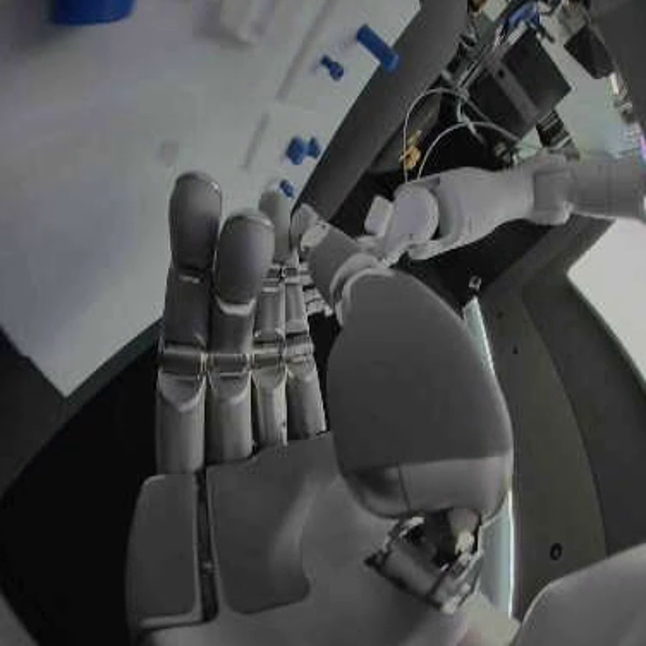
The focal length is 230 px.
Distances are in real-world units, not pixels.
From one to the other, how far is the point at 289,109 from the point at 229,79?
0.084 meters

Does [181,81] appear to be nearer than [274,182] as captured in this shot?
Yes

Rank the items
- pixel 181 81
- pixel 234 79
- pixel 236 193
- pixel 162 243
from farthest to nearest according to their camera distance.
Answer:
pixel 236 193, pixel 162 243, pixel 234 79, pixel 181 81

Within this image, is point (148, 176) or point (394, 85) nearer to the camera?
point (148, 176)

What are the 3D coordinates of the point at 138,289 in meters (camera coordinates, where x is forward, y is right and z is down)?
(0.178, -0.176, -0.022)

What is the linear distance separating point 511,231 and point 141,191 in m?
3.499

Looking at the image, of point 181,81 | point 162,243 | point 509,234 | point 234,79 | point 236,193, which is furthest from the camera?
point 509,234

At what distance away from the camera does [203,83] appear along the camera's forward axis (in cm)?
9.6

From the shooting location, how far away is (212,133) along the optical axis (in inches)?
5.20

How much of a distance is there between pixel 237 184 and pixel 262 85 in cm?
9.3

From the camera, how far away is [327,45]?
0.452 feet

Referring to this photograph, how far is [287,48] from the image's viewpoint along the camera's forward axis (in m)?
0.119

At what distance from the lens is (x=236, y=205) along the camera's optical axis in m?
0.235

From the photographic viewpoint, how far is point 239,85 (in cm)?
11.7

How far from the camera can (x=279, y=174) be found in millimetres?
262

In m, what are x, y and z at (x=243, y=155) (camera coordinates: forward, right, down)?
(0.180, -0.073, -0.121)

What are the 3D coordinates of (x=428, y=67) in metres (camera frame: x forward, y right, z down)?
(0.350, 0.234, -0.444)

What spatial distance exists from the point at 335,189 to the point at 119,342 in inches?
21.64

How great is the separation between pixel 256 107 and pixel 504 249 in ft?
11.056

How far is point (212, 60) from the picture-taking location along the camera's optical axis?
0.088 meters

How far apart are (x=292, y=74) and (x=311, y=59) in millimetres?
20

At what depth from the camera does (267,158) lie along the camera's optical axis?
0.215m

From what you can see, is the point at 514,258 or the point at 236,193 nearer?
the point at 236,193
